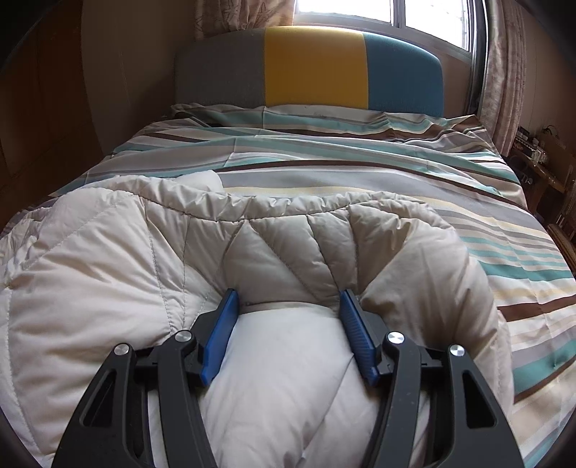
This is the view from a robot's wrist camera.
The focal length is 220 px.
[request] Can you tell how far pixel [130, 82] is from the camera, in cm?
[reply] About 86 centimetres
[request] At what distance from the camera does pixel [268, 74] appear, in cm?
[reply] About 66 centimetres
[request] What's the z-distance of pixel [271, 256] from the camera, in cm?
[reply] About 12 centimetres
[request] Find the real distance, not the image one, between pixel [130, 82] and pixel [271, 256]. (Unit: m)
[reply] About 1.61 metres
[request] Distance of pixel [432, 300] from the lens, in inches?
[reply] About 3 inches
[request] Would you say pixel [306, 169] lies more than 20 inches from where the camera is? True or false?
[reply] False
